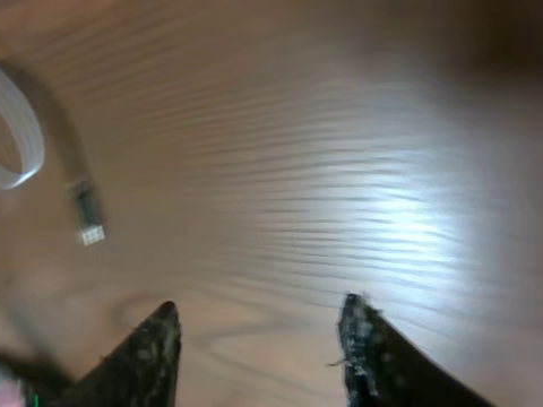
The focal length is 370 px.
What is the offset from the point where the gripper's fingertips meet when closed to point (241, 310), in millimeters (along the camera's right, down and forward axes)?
(-14, 32, 132)

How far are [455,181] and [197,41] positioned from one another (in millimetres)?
115

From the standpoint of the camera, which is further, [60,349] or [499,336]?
[60,349]

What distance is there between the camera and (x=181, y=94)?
168 millimetres

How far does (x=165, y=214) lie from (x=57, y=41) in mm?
110

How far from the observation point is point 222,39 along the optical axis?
0.478ft

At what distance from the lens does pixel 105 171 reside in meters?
0.223

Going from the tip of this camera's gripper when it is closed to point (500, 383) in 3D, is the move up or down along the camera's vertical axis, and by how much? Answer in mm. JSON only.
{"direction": "down", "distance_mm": 45}

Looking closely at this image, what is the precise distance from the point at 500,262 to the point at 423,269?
0.090 feet

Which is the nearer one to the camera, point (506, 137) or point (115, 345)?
point (506, 137)

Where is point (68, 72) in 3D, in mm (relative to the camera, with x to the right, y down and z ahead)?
(-113, -73, 196)

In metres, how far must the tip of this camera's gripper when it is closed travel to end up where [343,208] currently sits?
0.080

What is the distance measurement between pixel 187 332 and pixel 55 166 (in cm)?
15.3

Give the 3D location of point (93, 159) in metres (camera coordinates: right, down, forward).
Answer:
(-0.112, -0.027, 0.223)

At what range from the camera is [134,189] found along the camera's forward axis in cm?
21.9

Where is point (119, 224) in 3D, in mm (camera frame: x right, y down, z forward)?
(-104, 14, 245)

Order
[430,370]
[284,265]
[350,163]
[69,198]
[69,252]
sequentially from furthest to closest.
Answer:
[69,252], [69,198], [284,265], [350,163], [430,370]

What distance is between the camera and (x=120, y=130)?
0.653ft

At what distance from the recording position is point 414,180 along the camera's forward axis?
13.9 cm

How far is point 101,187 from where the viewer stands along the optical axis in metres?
0.234

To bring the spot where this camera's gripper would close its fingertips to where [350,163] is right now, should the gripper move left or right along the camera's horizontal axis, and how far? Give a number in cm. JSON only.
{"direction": "right", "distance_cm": 3.6}

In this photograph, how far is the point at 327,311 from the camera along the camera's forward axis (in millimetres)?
193

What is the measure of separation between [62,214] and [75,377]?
31.1cm

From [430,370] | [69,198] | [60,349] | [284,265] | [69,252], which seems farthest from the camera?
[60,349]

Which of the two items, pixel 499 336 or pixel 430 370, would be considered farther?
pixel 499 336

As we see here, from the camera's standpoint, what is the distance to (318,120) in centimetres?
14.4

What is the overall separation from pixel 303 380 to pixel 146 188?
154 mm
